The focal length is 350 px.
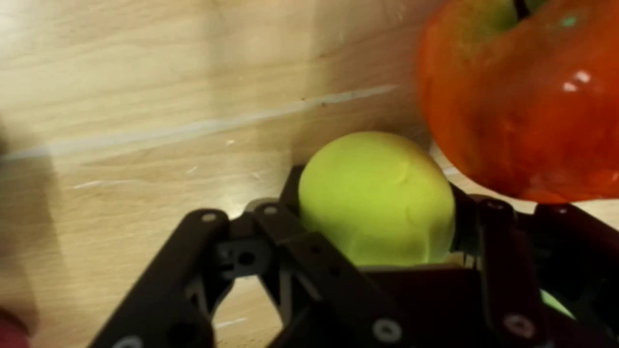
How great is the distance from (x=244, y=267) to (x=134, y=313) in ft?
0.14

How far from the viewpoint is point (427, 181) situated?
12.4 centimetres

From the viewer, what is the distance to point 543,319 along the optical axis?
0.227ft

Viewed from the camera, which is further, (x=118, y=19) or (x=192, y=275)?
(x=118, y=19)

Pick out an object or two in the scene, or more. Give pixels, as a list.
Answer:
- red apple (527,107)

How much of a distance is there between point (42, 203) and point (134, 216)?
38mm

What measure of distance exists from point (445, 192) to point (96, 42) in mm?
135

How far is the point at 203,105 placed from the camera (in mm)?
140

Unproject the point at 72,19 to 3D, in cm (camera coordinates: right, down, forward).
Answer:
(-8.2, -5.4, 12.3)

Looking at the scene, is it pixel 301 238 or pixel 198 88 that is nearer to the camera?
pixel 301 238

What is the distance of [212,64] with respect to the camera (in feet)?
0.43

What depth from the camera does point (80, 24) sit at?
0.12m

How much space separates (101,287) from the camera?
179mm

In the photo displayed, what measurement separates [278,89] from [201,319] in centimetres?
9.1

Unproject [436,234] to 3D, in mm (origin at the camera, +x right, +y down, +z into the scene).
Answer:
(43, 20, 121)

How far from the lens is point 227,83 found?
5.38 inches

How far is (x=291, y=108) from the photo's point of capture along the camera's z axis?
0.470 feet

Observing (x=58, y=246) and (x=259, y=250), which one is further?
(x=58, y=246)
